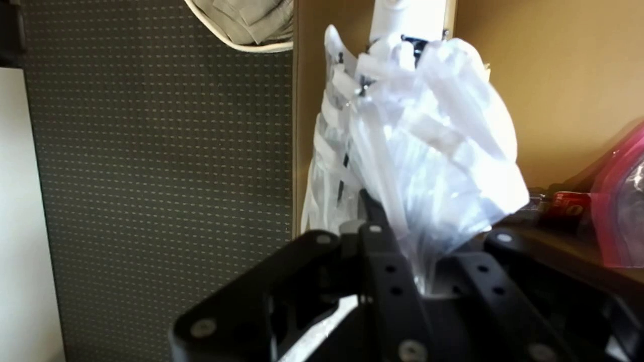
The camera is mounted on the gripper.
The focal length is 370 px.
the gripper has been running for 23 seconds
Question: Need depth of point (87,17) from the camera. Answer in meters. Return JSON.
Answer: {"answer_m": 1.07}

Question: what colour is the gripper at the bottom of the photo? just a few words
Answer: mostly black

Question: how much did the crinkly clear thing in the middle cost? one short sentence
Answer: i can't tell its price from the photo.

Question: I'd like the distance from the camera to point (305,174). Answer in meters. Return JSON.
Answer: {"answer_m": 0.27}

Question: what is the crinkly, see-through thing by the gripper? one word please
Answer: plastic

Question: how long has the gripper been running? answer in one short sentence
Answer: it has been running for 23 seconds.

